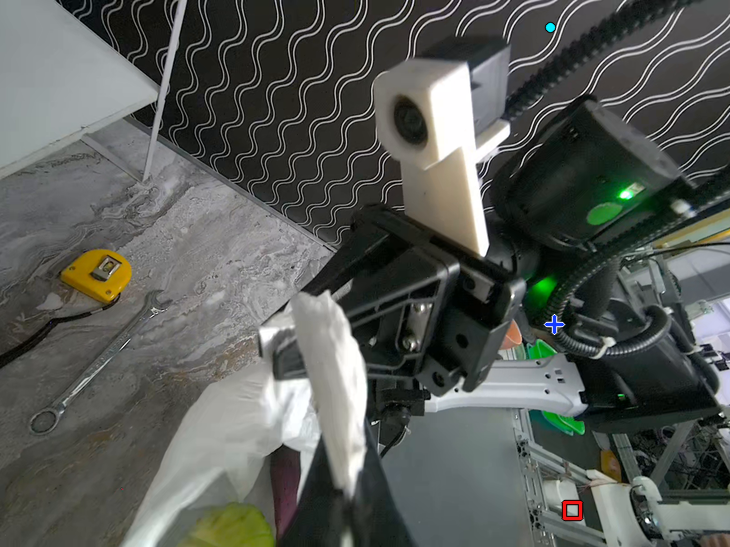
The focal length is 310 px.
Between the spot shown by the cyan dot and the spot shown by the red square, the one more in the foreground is the spot shown by the cyan dot.
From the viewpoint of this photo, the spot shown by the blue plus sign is 22 centimeters away.
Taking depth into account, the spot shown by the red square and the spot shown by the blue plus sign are 83 centimeters apart.
